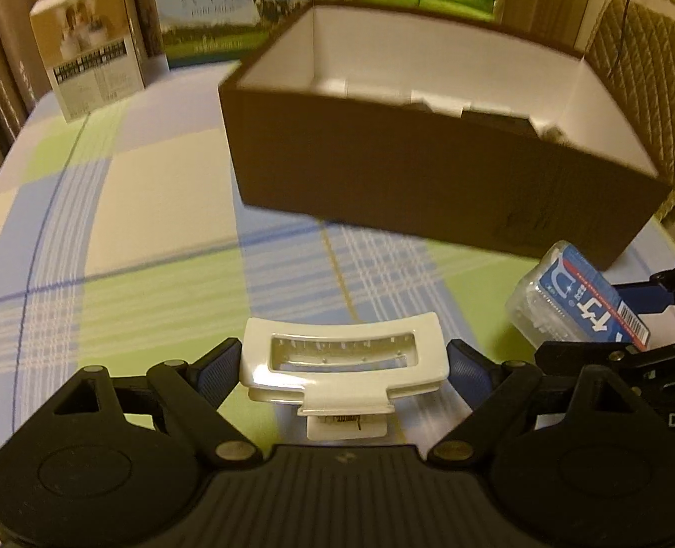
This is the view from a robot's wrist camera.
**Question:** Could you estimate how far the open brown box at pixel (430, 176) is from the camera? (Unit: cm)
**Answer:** About 24.1 cm

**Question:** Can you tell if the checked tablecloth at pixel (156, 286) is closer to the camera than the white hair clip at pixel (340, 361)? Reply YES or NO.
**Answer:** NO

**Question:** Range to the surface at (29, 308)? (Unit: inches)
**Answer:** About 9.8 in

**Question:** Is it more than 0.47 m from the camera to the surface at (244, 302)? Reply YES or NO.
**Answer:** NO

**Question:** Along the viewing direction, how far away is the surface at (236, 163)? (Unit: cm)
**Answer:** About 27.1 cm

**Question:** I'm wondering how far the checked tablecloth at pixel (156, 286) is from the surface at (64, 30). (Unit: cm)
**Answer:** About 37.5 cm

